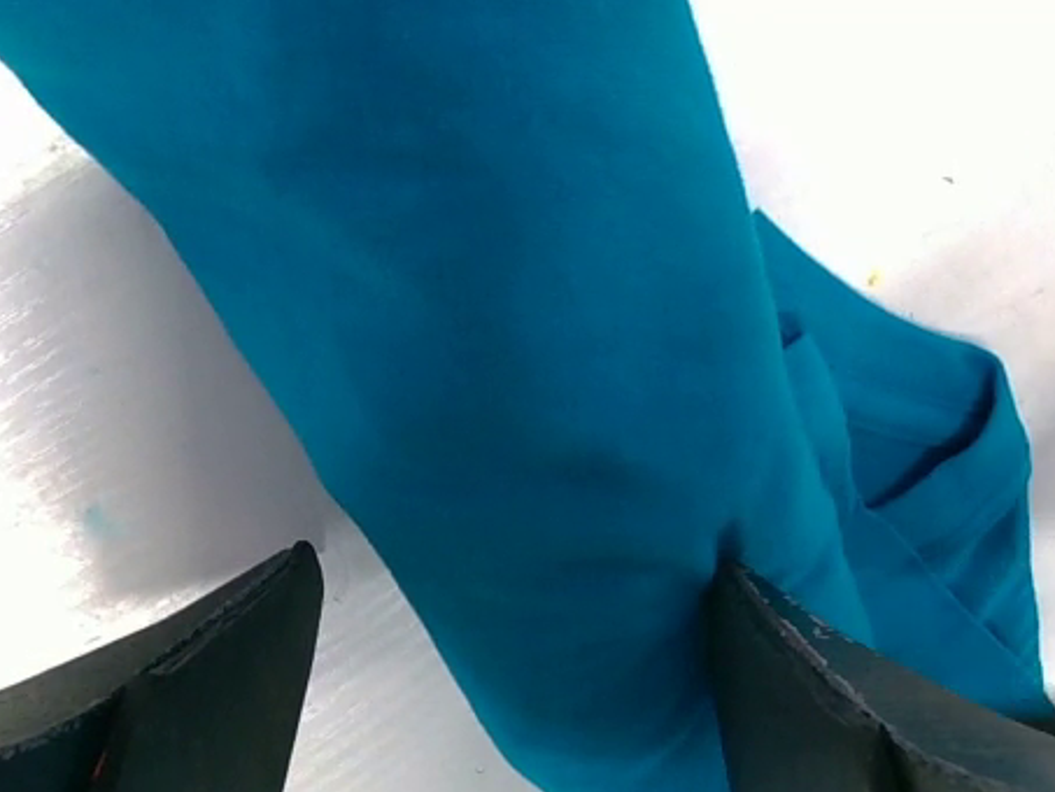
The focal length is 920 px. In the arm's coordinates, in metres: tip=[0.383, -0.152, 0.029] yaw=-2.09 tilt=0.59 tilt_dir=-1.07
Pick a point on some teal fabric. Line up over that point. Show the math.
Teal fabric: at (422, 140)
Where the gripper would land: (510, 575)
Gap right in the image ~ -0.014 m
Gap up in the image ~ 0.068 m
Image right, in the arm's axes = (cos(yaw), sin(yaw)) = (cos(-2.09), sin(-2.09)) = (-0.496, -0.868)
Image up, in the arm's axes = (-sin(yaw), cos(yaw)) = (0.868, -0.496)
Move = gap right * image right + gap up * image up = -0.014 * (-0.496, -0.868) + 0.068 * (0.868, -0.496) = (0.066, -0.022) m
New position = tip + move = (0.383, -0.152) + (0.066, -0.022) = (0.449, -0.174) m
Distance to move = sqrt(0.066**2 + (-0.022)**2) = 0.070 m
Lined up to begin with (within 0.02 m)? 0.070 >= 0.02, so no
